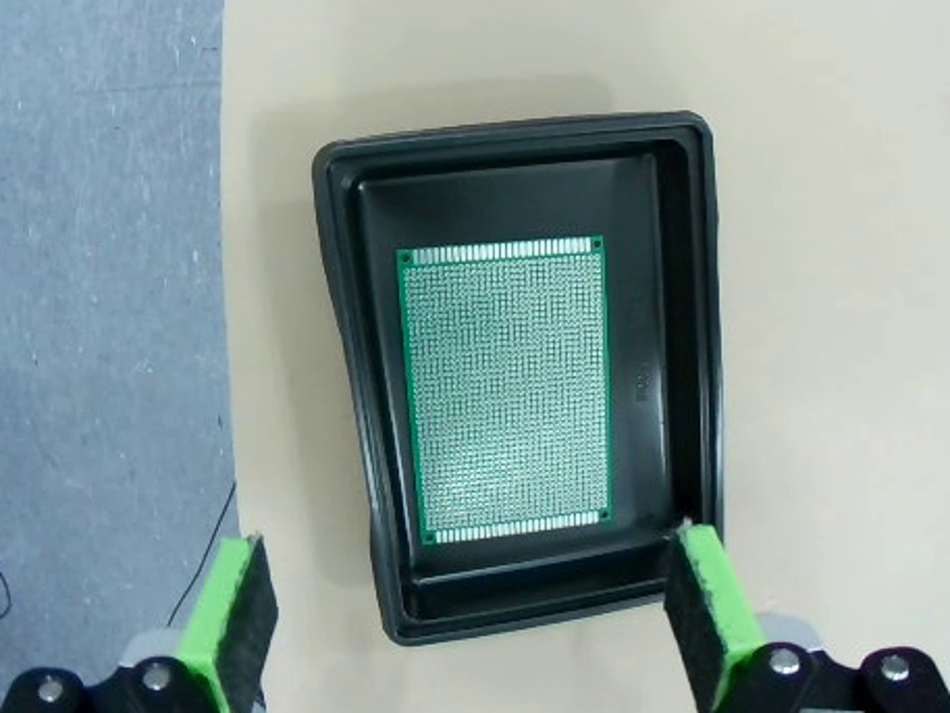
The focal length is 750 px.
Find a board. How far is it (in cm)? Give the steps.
Location: (506, 393)
Edges: (499, 244), (520, 533)
Size in pixels = sqrt((520 - 499)**2 + (533 - 244)**2) = 290 px
Actual size ~ 11.7 cm
Depth = focal length * actual size / size in pixels = 750 * 11.7 / 290 = 30.3 cm
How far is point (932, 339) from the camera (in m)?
0.318
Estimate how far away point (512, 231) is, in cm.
27.6
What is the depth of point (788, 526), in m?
0.322
